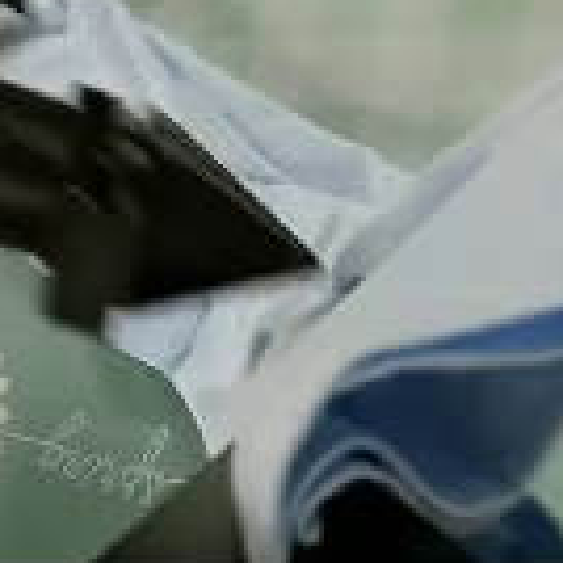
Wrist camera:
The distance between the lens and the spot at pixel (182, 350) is 53.2 cm.
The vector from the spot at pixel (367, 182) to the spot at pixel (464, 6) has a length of 10.1 cm.
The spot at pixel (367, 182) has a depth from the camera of 49.0 cm.
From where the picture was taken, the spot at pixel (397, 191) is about 48.2 cm away.
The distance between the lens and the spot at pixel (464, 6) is 48.3 cm.
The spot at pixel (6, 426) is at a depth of 60.6 cm.
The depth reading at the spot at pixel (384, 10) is 50.7 cm.
